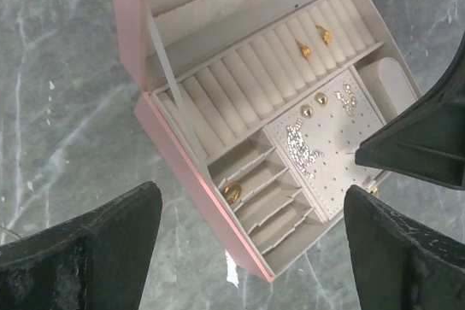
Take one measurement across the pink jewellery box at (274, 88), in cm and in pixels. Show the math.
Actual size ~ 24.9 cm
Edge pixels: (141, 122), (402, 56)
Size in pixels = sqrt((402 - 141)**2 + (122 - 56)**2) = 269 px
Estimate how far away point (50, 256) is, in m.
0.076
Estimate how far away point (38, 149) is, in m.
0.293
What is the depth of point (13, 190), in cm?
28.4
